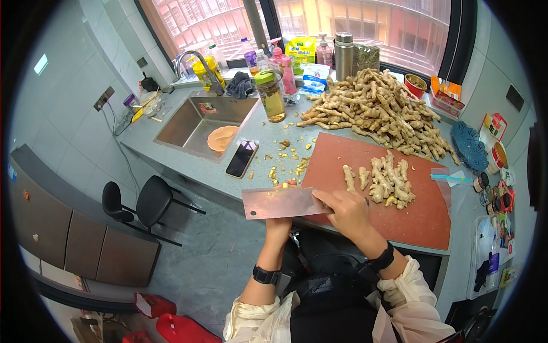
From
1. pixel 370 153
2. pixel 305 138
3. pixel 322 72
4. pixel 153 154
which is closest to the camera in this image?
pixel 370 153

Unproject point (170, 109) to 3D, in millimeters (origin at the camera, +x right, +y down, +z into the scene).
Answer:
(-700, -387, 980)

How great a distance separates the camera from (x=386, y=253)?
29.0 cm

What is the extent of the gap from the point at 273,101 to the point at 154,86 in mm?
1228

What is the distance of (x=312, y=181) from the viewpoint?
51.1 cm

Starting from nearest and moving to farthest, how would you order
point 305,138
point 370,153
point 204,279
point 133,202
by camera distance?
1. point 370,153
2. point 305,138
3. point 204,279
4. point 133,202

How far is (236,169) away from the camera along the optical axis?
1.972 ft

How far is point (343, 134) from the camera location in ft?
1.930

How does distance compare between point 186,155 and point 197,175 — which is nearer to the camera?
point 197,175

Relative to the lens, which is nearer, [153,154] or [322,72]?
[322,72]

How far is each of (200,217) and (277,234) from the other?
50.99 inches

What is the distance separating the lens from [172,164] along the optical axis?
712 mm

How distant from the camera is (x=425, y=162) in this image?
1.426 ft

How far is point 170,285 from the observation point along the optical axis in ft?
3.700

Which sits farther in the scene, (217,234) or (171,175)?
(171,175)

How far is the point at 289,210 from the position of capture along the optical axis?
32.1 cm

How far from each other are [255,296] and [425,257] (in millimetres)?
545

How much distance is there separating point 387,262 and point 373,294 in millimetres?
207

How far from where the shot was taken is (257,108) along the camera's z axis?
2.470ft

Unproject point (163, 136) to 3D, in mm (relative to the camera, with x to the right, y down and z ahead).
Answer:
(-743, -205, 991)

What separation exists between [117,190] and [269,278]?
133.5cm

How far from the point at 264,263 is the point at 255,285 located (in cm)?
6.2

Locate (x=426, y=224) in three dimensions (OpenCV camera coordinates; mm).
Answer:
(446, 165, 347)
